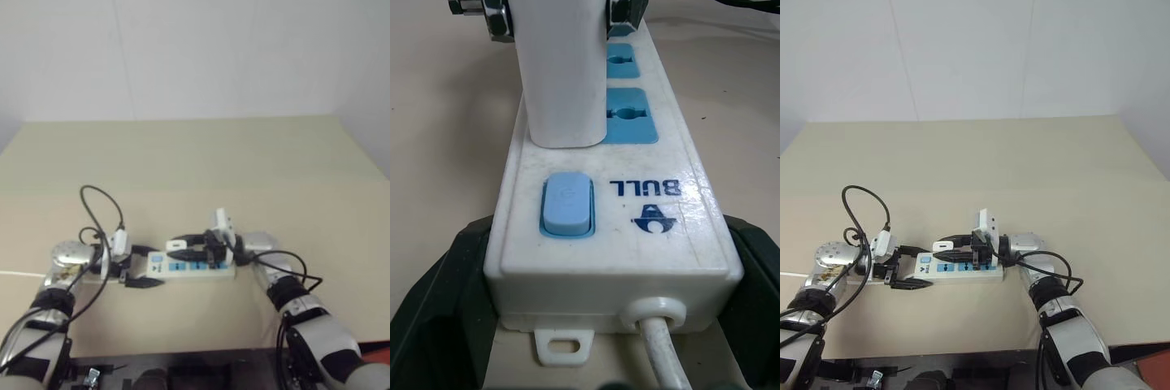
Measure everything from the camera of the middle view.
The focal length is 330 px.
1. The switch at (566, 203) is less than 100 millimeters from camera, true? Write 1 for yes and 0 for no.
1
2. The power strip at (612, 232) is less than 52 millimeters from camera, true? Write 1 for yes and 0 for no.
0
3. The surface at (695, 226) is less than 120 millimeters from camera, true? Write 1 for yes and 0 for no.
1
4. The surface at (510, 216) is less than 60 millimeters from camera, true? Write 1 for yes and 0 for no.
0
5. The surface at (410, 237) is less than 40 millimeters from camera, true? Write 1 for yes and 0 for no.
0
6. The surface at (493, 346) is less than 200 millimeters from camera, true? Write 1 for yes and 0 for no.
1
